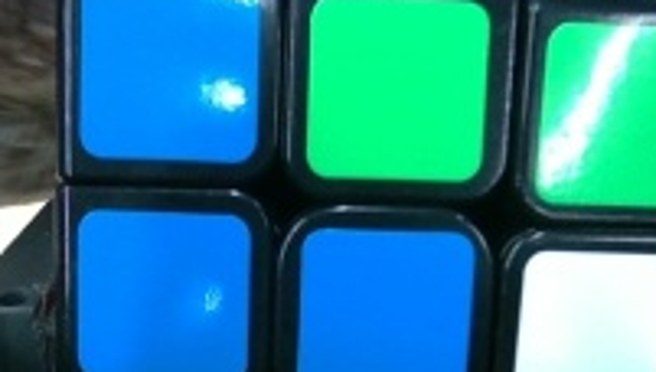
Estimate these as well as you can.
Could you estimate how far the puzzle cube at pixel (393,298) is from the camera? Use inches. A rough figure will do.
around 3 in
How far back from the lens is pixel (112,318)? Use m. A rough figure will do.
around 0.07 m
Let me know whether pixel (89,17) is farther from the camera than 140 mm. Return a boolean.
false
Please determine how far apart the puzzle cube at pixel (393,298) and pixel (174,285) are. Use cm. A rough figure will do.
around 2 cm
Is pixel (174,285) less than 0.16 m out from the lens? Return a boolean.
true
